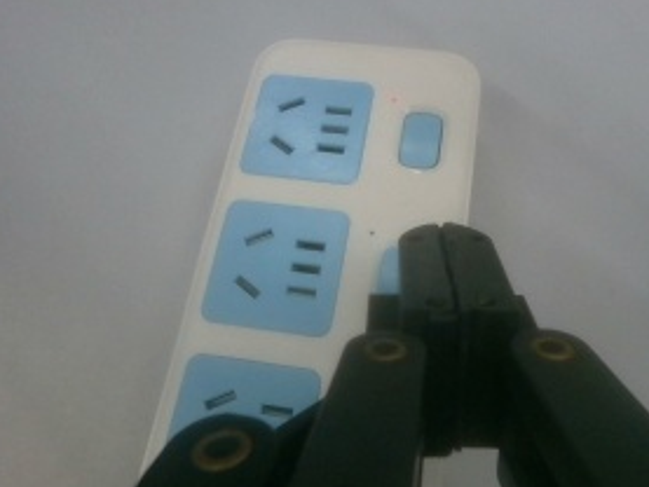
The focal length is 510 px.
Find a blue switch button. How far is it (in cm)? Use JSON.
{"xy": [422, 139], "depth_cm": 14.8}
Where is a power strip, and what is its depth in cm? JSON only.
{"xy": [352, 155], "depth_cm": 14.6}
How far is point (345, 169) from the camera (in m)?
0.145
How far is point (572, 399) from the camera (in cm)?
6.1
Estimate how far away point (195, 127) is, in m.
0.185
